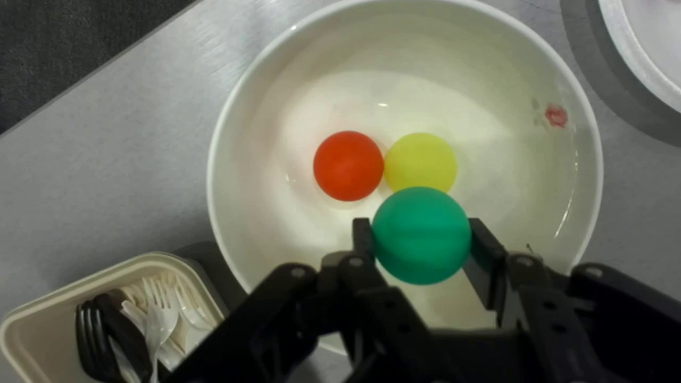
Operator: Estimate the orange-red ball at (349, 166)'s real width, not how big it looks in the image. Give it in centimeters. Tell me briefly.
Robot: Side to side, the width of the orange-red ball at (349, 166) is about 4 cm.
Operator: Estimate depth: the green ball at (420, 226). Give it in centimeters. Tell me briefly.
Robot: Along the camera's viewing axis, the green ball at (420, 226) is 15 cm out.
Operator: What distance separates the yellow ball at (422, 159) from the camera (centimeters)? Tell me briefly.
Robot: From where the picture was taken, the yellow ball at (422, 159) is about 21 cm away.
Operator: camera to the orange-red ball at (349, 166) distance pls
Give it in centimeters. Tell me briefly.
Robot: Seen from the camera, the orange-red ball at (349, 166) lies at a depth of 21 cm.
